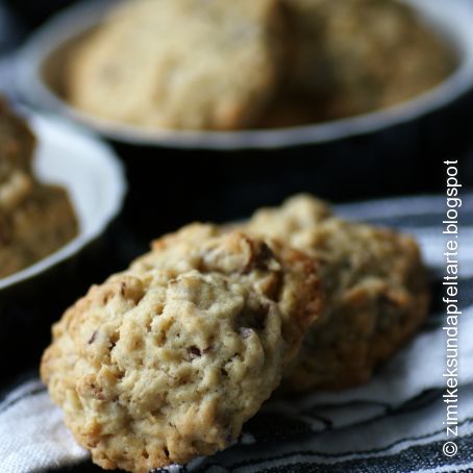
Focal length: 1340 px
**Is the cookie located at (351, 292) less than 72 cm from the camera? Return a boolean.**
true

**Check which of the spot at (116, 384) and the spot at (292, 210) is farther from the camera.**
It would be the spot at (292, 210).

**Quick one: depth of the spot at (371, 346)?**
It's roughly 33.9 cm from the lens.

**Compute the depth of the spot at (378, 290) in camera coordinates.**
It's about 34.3 cm away.

